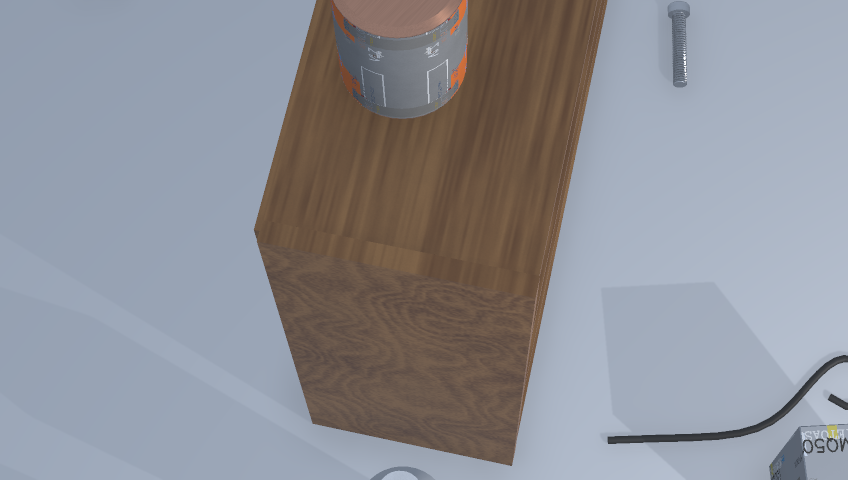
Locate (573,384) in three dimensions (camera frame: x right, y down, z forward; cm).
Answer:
(11.8, 11.4, 136.1)

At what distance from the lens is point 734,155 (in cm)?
142.7

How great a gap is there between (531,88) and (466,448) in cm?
40.4

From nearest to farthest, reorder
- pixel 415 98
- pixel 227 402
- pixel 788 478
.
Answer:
pixel 415 98
pixel 788 478
pixel 227 402

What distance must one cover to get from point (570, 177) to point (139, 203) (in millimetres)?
355

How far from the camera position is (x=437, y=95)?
97.4cm

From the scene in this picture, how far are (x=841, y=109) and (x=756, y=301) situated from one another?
0.188 m

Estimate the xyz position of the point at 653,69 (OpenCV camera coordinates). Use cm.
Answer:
(19.4, -14.4, 145.6)

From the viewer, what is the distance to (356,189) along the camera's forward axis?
0.979 m

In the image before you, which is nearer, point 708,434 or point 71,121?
point 708,434

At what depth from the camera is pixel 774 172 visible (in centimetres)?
142.1

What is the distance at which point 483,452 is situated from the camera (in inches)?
51.87

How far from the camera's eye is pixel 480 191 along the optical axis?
0.978m

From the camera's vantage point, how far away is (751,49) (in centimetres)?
146.1

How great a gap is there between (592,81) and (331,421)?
368 millimetres

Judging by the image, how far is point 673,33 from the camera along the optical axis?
145.4 centimetres

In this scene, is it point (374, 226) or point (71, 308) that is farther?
point (71, 308)
